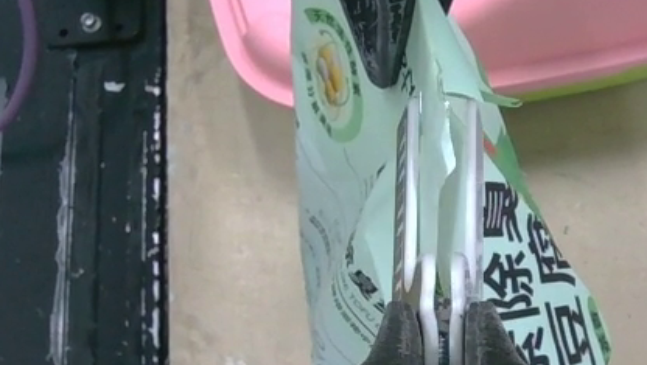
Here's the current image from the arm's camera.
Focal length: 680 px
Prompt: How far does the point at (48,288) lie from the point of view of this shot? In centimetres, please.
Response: 47.4 cm

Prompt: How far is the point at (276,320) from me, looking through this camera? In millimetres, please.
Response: 443 mm

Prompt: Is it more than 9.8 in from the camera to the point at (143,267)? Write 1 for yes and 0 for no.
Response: 1

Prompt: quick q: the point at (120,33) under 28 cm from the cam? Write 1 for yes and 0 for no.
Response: 0

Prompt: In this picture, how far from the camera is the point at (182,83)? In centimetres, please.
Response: 51.8 cm

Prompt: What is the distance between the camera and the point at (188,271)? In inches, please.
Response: 18.4 in

